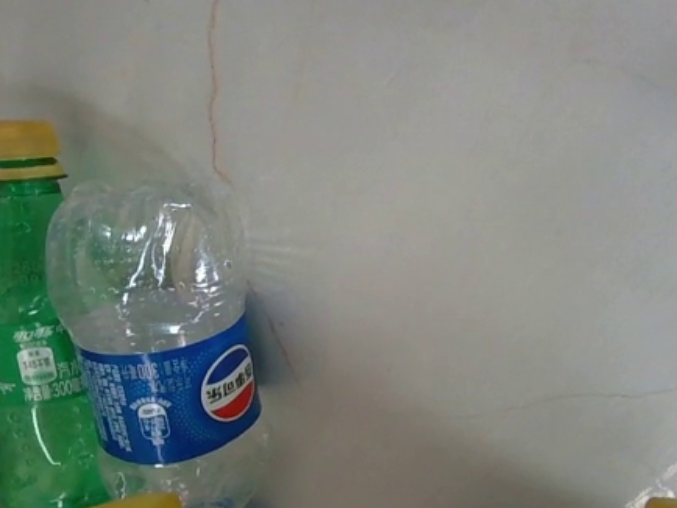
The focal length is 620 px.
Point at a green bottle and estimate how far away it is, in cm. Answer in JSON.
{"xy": [24, 384], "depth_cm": 21.2}
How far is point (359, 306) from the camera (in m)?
0.21
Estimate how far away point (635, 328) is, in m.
0.18
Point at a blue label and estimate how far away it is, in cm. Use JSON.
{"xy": [169, 407], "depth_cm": 19.5}
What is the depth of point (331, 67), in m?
0.19
